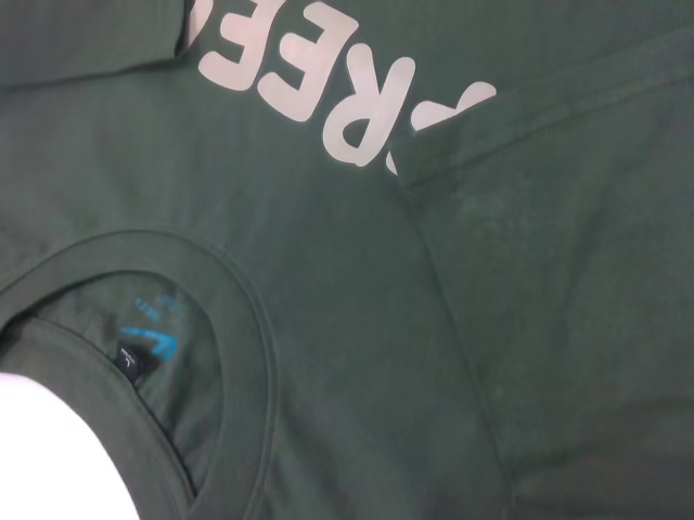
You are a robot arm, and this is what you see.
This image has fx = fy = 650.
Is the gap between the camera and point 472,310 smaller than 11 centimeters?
No.

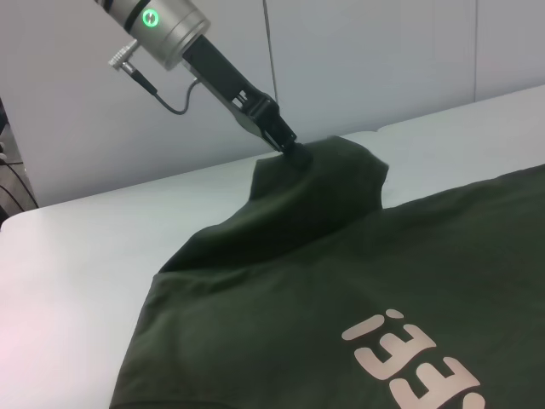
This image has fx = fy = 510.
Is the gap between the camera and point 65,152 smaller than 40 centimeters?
No.

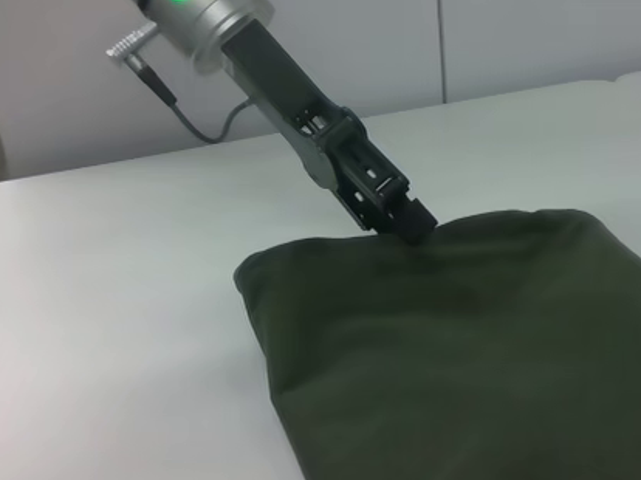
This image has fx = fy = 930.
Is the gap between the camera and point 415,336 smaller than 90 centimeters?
Yes.

